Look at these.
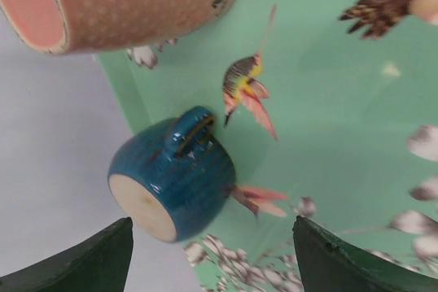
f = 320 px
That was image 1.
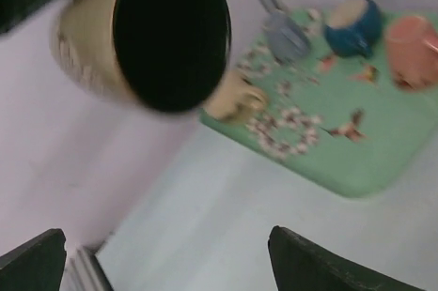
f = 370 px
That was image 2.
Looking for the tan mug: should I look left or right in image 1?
left
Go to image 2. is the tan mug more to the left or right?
left
